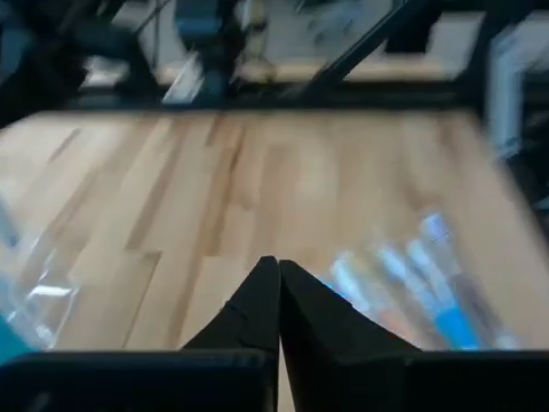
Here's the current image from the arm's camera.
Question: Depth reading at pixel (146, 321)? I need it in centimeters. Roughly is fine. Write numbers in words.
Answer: thirty-one centimetres

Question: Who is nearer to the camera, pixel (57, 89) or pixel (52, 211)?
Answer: pixel (57, 89)

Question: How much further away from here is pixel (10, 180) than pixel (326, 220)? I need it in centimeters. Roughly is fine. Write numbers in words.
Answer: seven centimetres

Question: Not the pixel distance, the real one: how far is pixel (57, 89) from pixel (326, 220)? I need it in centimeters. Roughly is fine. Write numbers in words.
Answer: twenty-seven centimetres

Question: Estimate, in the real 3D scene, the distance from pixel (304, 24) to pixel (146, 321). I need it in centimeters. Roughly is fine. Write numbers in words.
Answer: three hundred twenty-two centimetres

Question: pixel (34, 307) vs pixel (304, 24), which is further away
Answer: pixel (304, 24)

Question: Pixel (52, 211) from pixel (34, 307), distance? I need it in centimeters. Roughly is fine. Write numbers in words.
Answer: fourteen centimetres

